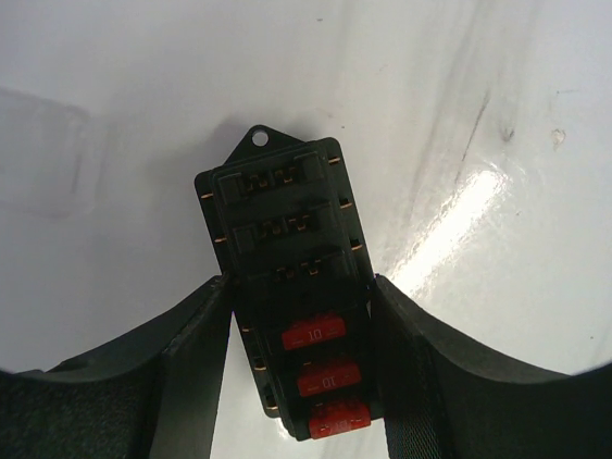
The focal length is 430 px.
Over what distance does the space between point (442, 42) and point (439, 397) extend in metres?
0.14

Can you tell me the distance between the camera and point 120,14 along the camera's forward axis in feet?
0.50

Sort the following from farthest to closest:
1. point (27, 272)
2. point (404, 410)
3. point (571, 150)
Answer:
point (571, 150) → point (27, 272) → point (404, 410)

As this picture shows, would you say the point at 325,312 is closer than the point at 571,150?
Yes

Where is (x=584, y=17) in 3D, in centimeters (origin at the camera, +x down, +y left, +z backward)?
(-8.6, -11.3, -17.3)

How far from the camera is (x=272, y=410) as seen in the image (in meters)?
0.15

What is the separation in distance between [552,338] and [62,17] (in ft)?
0.79

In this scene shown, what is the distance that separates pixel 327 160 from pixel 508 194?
90mm

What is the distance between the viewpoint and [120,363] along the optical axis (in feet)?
0.24

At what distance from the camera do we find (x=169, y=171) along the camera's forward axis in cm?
16.2

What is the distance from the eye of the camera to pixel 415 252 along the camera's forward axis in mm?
181

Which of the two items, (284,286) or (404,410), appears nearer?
(404,410)

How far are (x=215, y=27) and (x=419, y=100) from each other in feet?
0.27

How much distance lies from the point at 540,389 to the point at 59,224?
0.17 m

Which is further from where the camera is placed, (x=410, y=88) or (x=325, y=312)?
(x=410, y=88)

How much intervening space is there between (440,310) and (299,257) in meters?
0.08

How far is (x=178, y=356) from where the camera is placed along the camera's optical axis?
0.277 feet

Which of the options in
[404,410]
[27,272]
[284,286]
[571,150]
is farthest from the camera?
[571,150]

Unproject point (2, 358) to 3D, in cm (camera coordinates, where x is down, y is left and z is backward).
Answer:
(5.1, 12.0, -16.6)

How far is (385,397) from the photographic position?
0.13m

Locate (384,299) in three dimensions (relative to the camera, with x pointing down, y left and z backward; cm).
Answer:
(2.0, -2.2, -12.2)

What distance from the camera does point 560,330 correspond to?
19.7cm

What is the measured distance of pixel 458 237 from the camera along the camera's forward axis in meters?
0.18
